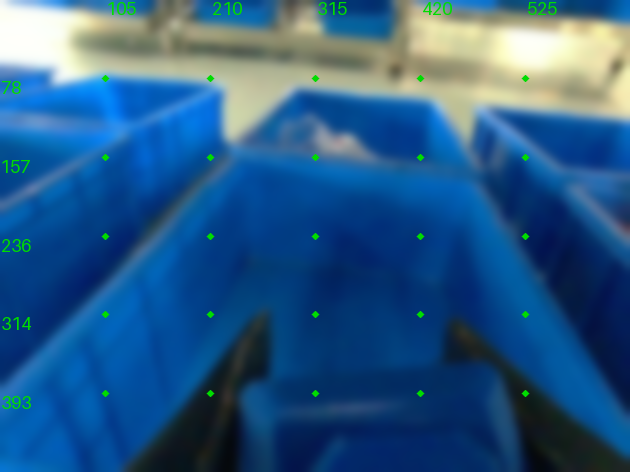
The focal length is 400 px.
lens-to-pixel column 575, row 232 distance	18in
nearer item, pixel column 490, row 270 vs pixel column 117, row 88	pixel column 490, row 270
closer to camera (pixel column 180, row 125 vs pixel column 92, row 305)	pixel column 92, row 305
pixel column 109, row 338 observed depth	10in
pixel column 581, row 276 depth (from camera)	18in
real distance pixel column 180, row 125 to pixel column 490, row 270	24in
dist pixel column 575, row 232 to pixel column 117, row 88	40in
